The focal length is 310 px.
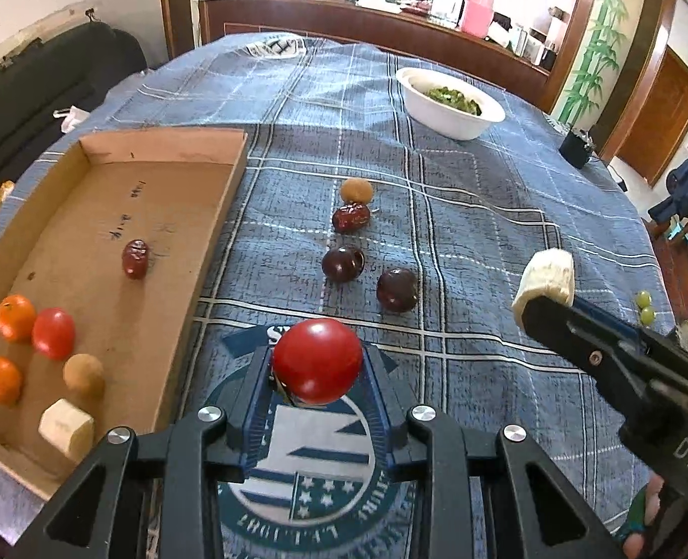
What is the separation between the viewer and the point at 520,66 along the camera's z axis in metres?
0.573

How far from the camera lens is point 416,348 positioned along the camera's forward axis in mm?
195

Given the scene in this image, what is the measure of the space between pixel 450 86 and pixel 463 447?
0.457 meters

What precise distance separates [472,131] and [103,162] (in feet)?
1.426

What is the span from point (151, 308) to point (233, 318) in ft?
0.189

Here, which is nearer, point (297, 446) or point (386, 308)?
point (297, 446)

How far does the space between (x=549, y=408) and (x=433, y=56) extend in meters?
0.832

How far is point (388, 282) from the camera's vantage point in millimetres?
196

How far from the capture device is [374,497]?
0.140m

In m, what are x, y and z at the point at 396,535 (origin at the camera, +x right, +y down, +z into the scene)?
(0.033, 0.142, 0.128)

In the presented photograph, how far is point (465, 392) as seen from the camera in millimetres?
182

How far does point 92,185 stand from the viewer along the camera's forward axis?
0.737ft

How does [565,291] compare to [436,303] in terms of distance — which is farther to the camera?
[436,303]

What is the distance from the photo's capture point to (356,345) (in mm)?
112

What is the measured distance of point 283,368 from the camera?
104 millimetres

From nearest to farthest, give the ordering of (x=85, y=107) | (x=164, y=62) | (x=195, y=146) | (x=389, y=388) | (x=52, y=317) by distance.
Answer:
(x=389, y=388), (x=52, y=317), (x=195, y=146), (x=85, y=107), (x=164, y=62)

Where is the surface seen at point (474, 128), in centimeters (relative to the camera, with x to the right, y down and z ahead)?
(16.3, -18.2, 32.4)

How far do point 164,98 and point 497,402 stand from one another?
50.7 centimetres

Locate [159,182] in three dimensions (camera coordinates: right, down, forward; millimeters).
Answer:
(-167, -89, 237)

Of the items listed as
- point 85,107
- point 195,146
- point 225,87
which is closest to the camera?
point 195,146

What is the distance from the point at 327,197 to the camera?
26.0 centimetres

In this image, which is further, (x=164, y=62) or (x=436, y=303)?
(x=164, y=62)

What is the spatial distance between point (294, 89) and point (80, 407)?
43.2 centimetres
